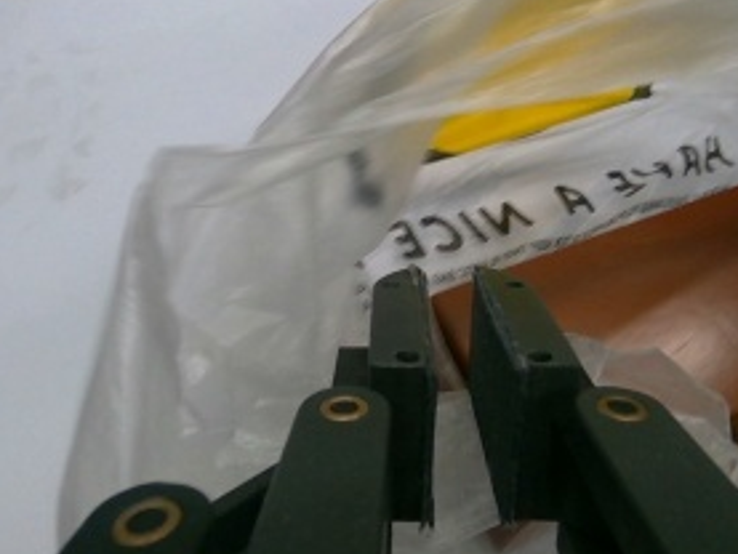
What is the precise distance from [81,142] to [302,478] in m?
0.215

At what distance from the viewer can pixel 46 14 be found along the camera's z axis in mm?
288

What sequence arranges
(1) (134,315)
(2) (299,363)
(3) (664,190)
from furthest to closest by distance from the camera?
1. (3) (664,190)
2. (1) (134,315)
3. (2) (299,363)

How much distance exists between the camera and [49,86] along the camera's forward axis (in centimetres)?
25.4

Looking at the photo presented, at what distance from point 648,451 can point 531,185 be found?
15.5 centimetres

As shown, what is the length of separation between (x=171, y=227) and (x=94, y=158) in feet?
0.173

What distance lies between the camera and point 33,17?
0.287 metres

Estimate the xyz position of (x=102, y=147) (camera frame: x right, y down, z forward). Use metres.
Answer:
(-0.105, -0.051, 0.231)

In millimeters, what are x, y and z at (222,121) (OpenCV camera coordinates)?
(-60, -64, 241)

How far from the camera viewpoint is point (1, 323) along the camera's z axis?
182mm

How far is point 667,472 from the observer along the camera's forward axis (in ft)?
0.193

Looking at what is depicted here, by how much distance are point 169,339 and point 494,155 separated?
0.420 feet

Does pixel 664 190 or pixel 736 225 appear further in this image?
pixel 664 190

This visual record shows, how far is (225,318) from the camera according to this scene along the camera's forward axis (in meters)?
0.175

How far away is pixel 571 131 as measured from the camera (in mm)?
217

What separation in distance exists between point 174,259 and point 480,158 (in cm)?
11.2

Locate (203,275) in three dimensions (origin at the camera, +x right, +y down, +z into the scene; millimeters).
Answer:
(-52, 0, 186)

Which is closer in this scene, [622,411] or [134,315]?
[622,411]

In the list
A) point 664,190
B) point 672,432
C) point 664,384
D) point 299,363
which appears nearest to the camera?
point 672,432

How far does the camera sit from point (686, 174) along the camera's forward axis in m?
0.206

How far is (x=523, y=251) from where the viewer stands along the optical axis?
0.189m

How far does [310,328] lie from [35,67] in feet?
0.642

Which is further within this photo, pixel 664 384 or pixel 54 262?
pixel 54 262
